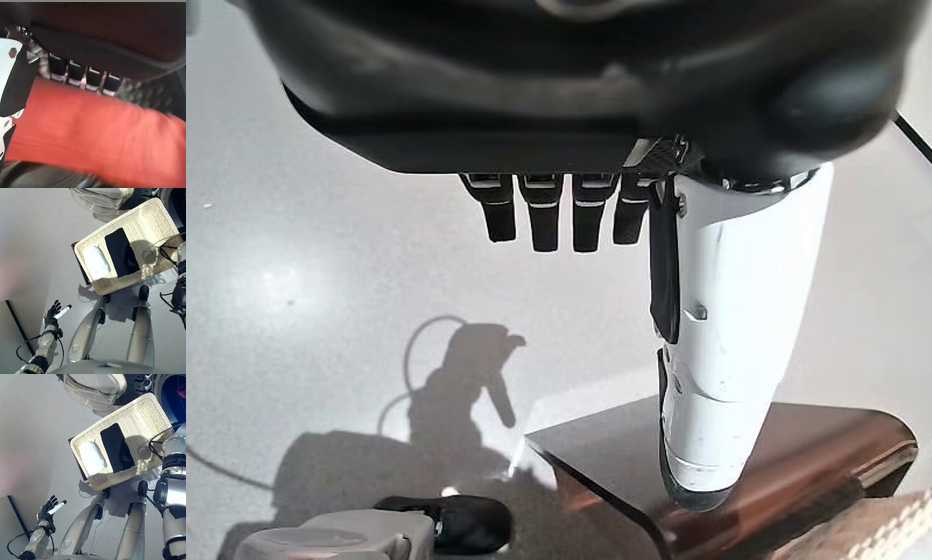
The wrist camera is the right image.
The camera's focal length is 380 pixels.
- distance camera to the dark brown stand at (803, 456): 303 mm
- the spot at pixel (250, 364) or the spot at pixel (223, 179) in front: the spot at pixel (250, 364)
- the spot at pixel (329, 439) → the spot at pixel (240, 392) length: 124 mm
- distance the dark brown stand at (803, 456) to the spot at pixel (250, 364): 629 mm
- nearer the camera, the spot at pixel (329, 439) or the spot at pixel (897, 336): the spot at pixel (329, 439)
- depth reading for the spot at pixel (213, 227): 534 mm
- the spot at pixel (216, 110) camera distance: 596 mm
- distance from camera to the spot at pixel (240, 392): 472 mm
